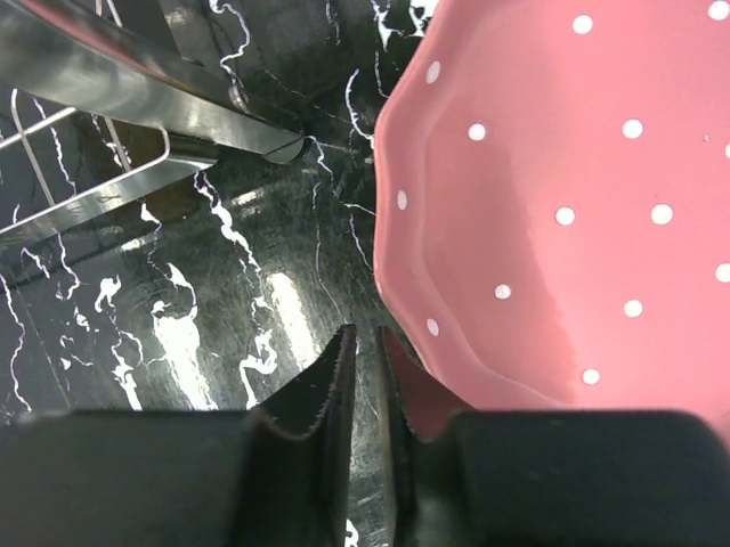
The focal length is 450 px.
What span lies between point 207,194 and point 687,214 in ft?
0.658

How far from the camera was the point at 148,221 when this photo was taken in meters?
0.220

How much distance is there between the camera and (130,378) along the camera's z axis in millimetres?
241

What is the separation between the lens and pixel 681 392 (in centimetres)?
16.8

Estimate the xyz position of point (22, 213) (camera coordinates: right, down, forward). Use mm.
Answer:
(-182, -34, 231)

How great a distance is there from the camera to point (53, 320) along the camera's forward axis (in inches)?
9.52

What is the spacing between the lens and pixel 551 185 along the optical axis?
0.170 m

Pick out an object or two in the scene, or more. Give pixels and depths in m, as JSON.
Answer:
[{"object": "round pink plate", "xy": [570, 205], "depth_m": 0.170}]

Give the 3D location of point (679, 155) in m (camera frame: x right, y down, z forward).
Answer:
(0.112, -0.044, 0.159)

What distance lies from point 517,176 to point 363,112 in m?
0.071

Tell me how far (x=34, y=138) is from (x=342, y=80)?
0.526 ft

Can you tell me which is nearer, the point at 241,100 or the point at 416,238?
the point at 241,100

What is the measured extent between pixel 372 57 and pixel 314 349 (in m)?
0.135

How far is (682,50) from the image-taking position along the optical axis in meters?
0.154

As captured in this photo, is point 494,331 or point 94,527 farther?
point 494,331

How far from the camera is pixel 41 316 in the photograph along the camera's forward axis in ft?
0.795

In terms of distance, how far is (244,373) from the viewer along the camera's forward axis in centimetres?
22.8

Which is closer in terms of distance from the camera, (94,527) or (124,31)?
(94,527)
